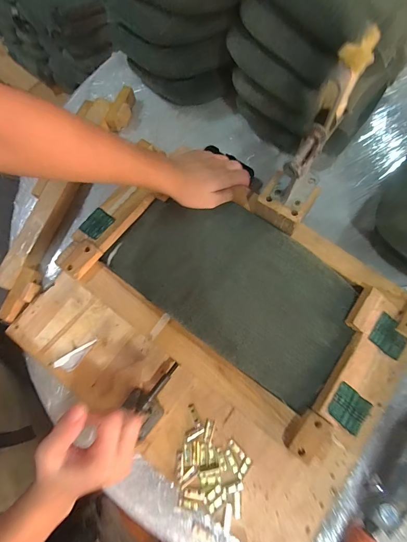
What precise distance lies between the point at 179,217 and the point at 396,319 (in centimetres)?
35.2

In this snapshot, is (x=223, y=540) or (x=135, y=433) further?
(x=223, y=540)

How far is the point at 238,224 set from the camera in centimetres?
47.0

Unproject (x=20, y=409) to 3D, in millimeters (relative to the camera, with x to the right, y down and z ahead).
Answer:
(-316, 239, 521)

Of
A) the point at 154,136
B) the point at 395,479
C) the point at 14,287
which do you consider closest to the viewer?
the point at 395,479

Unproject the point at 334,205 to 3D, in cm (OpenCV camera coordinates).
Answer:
(24.2, -12.0, 55.4)

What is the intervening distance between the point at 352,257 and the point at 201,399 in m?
0.32

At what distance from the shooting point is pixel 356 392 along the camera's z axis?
1.320 ft

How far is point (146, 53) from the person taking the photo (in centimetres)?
57.1

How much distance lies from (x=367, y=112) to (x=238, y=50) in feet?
0.85

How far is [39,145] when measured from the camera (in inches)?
11.34

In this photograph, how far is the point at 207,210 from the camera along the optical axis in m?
0.47

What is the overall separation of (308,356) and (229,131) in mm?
454

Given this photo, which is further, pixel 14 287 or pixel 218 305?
pixel 14 287

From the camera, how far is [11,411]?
514 millimetres

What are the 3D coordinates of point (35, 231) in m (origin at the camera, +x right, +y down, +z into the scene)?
(-0.291, -0.068, 0.521)

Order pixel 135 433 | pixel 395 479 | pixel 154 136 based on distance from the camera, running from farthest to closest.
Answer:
pixel 154 136, pixel 395 479, pixel 135 433

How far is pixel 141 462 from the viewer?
44.9cm

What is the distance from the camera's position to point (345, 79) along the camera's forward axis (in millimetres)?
264

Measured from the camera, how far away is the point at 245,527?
1.352ft

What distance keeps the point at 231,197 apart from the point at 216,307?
0.18 m

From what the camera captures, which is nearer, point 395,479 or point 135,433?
point 135,433

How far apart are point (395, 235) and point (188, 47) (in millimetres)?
480
